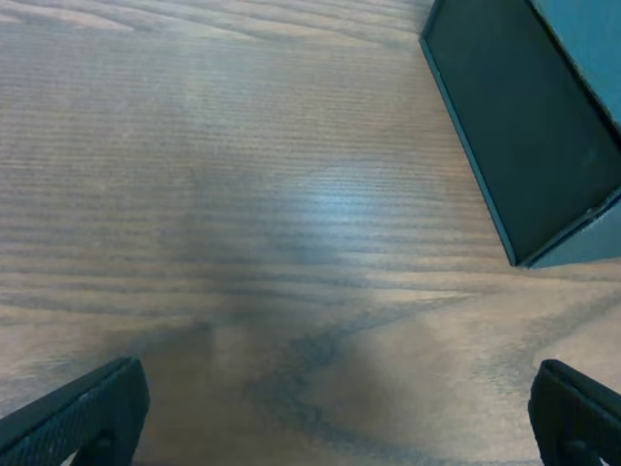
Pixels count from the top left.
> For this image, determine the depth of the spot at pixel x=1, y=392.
16.2 centimetres
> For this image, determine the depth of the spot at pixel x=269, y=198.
21.7 centimetres
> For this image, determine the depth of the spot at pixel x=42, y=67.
23.9 centimetres
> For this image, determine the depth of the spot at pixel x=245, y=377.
17.5 centimetres
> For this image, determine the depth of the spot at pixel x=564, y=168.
17.6 centimetres
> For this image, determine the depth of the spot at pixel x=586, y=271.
22.2 centimetres
